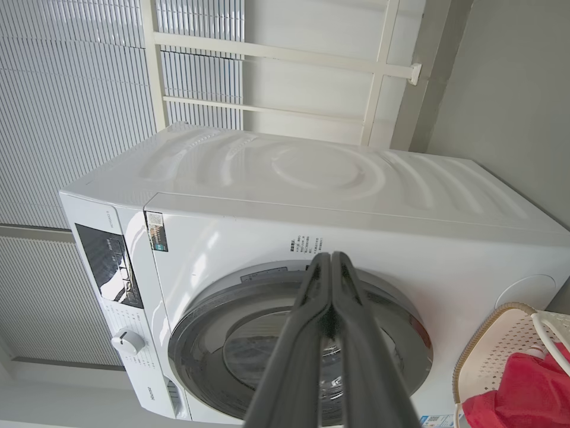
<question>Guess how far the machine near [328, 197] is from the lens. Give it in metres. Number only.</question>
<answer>0.494</answer>
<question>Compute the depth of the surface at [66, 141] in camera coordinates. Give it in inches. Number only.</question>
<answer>56.7</answer>
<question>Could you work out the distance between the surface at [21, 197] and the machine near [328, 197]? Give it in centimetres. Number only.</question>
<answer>175.0</answer>
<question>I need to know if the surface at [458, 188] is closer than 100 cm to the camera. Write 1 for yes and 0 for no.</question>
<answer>1</answer>
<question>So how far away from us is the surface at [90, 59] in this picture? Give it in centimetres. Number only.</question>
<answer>127.9</answer>
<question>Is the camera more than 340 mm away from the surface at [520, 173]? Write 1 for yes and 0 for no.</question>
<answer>1</answer>
